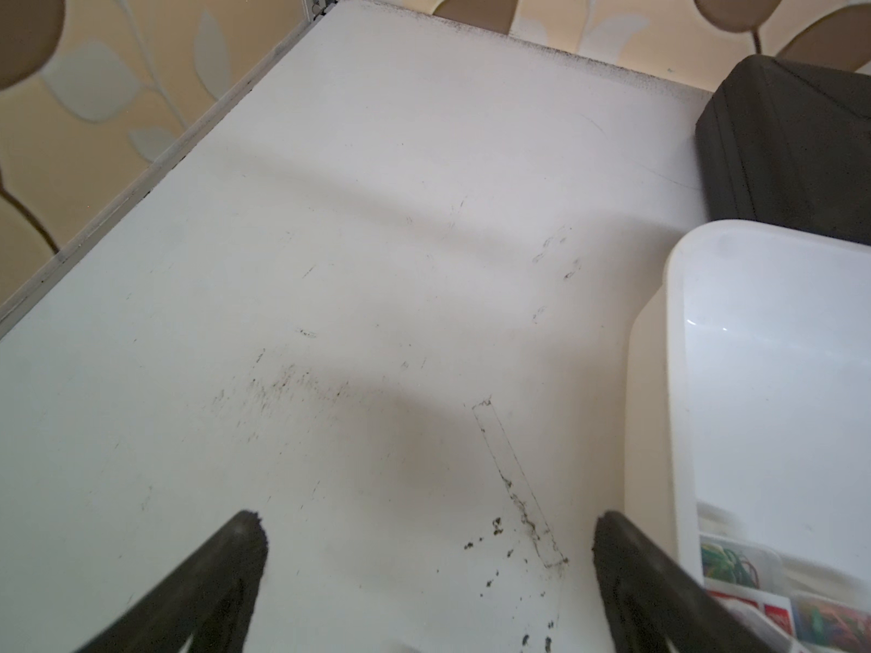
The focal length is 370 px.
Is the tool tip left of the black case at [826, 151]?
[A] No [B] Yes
[B] Yes
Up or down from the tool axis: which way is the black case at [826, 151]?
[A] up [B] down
[A] up
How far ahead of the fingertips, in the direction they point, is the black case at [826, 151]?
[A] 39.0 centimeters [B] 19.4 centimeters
[B] 19.4 centimeters
